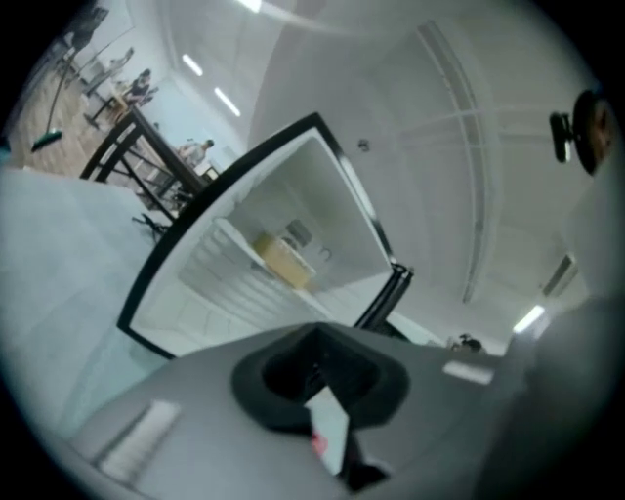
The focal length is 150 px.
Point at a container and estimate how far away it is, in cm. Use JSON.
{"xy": [283, 262], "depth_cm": 24.6}
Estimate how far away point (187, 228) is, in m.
0.14
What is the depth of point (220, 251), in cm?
33.8
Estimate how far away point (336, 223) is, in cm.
35.3
